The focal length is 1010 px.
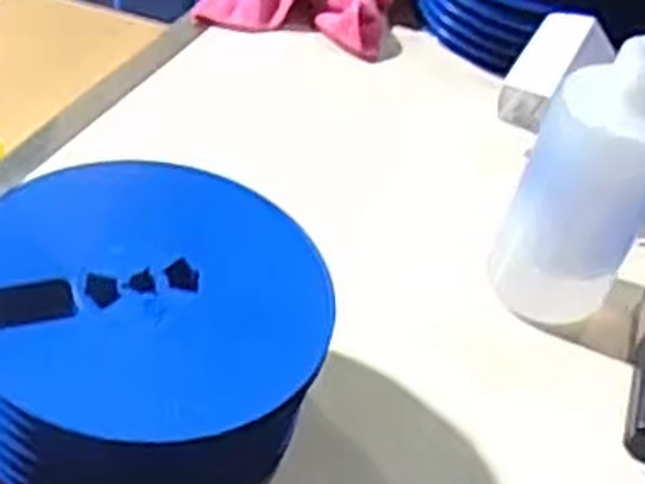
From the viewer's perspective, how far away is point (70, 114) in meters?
0.693

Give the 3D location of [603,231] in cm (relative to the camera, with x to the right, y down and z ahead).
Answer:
(15.2, -0.4, 59.0)

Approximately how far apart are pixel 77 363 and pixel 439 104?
0.411m

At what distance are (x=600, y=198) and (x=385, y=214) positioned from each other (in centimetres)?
16.4

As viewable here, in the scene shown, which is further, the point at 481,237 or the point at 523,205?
the point at 481,237

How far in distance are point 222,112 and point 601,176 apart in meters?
0.278

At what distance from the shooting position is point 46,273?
0.446 metres

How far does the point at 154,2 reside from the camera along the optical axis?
131.9 cm

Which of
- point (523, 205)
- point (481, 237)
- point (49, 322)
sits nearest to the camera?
point (49, 322)

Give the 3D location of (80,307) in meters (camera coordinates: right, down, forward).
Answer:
(-0.108, 0.029, 0.441)

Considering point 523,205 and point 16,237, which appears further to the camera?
point 523,205

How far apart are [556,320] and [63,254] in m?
0.317

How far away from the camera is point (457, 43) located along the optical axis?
32.57 inches

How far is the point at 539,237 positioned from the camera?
60.0 centimetres

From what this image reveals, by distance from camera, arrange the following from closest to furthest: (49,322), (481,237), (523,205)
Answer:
(49,322), (523,205), (481,237)

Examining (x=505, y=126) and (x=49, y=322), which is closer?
(x=49, y=322)

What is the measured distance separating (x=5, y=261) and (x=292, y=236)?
0.449 ft

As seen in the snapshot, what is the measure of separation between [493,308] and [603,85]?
15.9cm

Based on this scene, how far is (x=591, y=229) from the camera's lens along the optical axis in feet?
1.931

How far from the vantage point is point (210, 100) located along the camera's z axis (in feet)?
2.421

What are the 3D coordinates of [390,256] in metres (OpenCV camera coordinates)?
(0.043, 0.011, 0.682)

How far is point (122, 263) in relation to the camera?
461mm

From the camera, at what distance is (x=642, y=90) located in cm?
54.7
